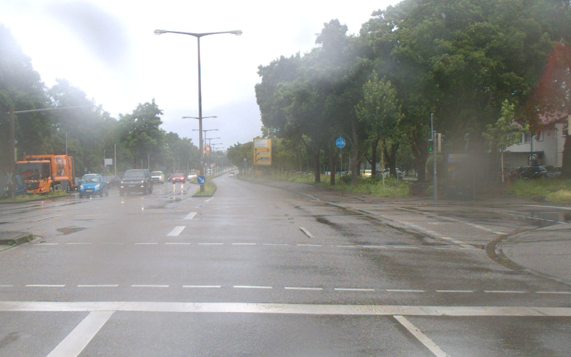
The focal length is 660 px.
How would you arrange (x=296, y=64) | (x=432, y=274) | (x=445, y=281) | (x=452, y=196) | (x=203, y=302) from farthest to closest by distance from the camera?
(x=296, y=64)
(x=452, y=196)
(x=432, y=274)
(x=445, y=281)
(x=203, y=302)

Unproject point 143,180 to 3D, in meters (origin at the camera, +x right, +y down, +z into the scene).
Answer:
(-10.18, 0.16, 46.39)

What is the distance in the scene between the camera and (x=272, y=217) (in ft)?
70.4

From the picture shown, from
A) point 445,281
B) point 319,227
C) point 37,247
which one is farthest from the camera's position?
point 319,227

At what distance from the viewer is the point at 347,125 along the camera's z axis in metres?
53.3

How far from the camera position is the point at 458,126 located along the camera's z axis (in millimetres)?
49637

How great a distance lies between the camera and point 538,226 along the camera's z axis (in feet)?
60.9

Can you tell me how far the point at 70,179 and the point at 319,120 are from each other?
24.5m

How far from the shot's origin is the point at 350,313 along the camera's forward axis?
293 inches

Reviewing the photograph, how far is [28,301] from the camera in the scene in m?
7.54

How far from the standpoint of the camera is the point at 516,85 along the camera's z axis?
146ft

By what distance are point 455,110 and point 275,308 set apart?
43761 mm

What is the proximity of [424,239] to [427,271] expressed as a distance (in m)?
4.99

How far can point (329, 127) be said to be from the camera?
5906 centimetres

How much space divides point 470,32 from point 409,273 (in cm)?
3653

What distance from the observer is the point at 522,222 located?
64.7 ft

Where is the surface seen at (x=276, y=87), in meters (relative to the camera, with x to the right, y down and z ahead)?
(-0.82, -8.03, 60.42)

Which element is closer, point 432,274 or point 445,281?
point 445,281

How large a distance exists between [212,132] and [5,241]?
94.2 feet

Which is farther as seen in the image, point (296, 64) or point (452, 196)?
point (296, 64)

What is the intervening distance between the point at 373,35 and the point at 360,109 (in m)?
5.18

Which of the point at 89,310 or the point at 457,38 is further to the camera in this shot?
the point at 457,38

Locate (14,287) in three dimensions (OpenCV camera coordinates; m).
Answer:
(-3.59, 1.37, 8.53)
